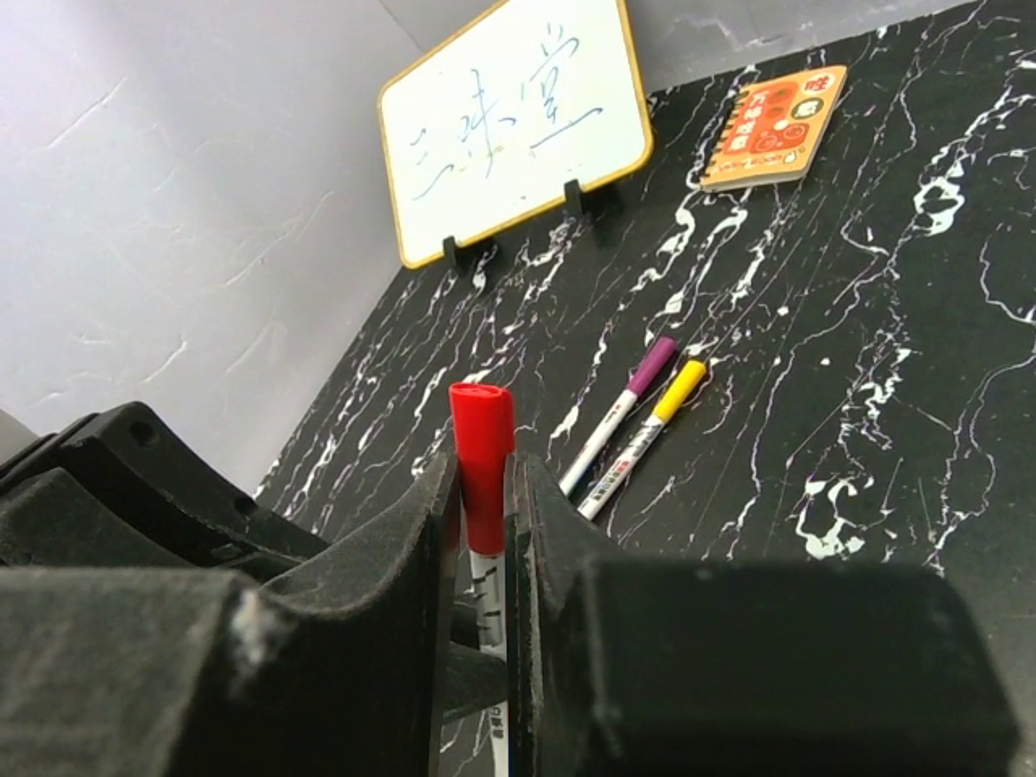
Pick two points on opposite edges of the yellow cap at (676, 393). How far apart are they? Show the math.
Physical size ~ 4.1 cm
Edges: (658, 416), (701, 363)
Size in pixels = sqrt((701 - 658)**2 + (416 - 363)**2) = 68 px
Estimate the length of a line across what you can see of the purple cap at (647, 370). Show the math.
Physical size ~ 4.2 cm
Edges: (631, 390), (672, 340)
Size in pixels = sqrt((672 - 631)**2 + (390 - 340)**2) = 65 px
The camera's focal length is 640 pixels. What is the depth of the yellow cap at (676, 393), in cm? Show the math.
Distance = focal length * physical size / size in pixels = 640 * 4.1 / 68 = 38.6 cm
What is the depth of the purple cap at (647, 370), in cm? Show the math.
Distance = focal length * physical size / size in pixels = 640 * 4.2 / 65 = 41.4 cm
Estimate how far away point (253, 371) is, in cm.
70.2
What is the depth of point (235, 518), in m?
0.17
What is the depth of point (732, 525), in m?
0.32
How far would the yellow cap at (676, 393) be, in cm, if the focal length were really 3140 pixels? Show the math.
Distance = focal length * physical size / size in pixels = 3140 * 4.1 / 68 = 189.3 cm
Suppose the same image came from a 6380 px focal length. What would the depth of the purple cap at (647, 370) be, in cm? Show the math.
Distance = focal length * physical size / size in pixels = 6380 * 4.2 / 65 = 412.2 cm
